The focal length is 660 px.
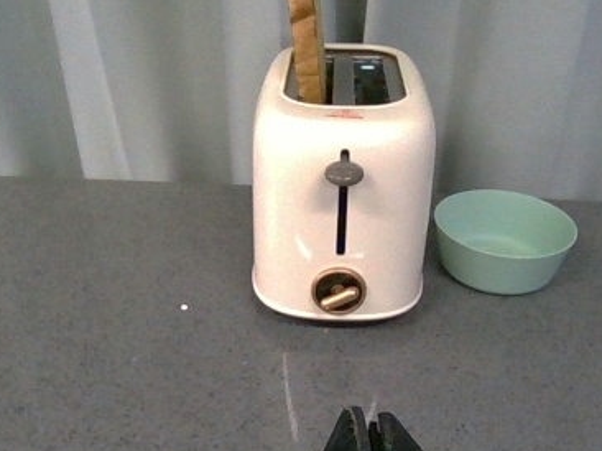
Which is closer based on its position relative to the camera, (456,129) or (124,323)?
(124,323)

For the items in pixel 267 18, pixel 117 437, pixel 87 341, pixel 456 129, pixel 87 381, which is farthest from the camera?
pixel 456 129

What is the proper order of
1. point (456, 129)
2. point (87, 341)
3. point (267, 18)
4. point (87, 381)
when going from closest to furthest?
point (87, 381)
point (87, 341)
point (267, 18)
point (456, 129)

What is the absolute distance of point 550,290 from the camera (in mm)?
555

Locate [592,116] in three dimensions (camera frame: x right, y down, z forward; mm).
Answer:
(296, -110, 677)

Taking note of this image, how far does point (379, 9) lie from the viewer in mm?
630

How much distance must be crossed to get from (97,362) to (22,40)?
1.300 feet

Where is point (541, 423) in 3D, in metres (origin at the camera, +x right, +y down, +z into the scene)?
(0.157, 0.129, 0.415)

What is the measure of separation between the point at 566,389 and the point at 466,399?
2.87 inches

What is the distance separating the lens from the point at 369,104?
0.51 m

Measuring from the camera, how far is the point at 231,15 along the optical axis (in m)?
0.65

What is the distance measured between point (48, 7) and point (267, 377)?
17.64 inches

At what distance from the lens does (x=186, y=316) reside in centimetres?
51.9

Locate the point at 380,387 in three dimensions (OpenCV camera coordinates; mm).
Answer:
(55, 112, 445)

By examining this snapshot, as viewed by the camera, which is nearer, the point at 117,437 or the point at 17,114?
the point at 117,437

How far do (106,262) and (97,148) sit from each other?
0.19 m

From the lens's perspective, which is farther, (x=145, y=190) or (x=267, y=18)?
(x=145, y=190)

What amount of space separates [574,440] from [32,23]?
62.9 cm

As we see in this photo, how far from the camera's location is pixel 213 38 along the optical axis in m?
0.68

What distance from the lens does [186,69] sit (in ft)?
2.32

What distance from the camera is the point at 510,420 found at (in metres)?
0.42

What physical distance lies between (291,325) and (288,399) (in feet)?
0.28

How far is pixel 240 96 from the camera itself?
686 millimetres
